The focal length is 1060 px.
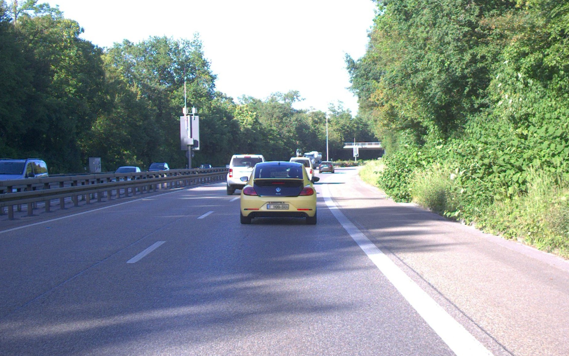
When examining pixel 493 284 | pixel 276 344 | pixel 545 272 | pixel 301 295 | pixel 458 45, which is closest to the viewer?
pixel 276 344

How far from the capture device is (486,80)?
151ft

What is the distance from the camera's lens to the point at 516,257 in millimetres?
16452

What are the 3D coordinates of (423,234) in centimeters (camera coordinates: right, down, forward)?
(279, 112, 2116)

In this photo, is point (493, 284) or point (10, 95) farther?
point (10, 95)

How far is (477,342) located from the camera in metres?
8.94

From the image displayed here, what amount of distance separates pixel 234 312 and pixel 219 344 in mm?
1652

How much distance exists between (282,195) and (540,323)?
43.8 ft

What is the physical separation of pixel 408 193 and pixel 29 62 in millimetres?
37952

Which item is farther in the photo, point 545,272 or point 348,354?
point 545,272

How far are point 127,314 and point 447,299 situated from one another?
3.57 meters

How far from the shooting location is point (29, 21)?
76.9m

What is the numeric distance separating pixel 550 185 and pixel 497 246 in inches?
175

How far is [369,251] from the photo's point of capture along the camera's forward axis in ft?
56.1

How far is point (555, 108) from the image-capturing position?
31.2 m

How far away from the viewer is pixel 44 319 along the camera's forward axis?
9.89m

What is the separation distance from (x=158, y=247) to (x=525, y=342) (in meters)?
9.69

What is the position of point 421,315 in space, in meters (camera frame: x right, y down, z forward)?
(1.35, 1.34, 10.41)

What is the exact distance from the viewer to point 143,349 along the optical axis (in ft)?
27.6

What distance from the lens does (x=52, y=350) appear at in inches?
329

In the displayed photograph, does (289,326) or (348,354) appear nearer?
(348,354)

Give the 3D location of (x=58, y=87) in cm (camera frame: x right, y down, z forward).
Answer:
(-1663, -660, 7773)

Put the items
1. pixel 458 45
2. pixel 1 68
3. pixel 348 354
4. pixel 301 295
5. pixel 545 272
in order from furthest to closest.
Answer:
pixel 1 68, pixel 458 45, pixel 545 272, pixel 301 295, pixel 348 354
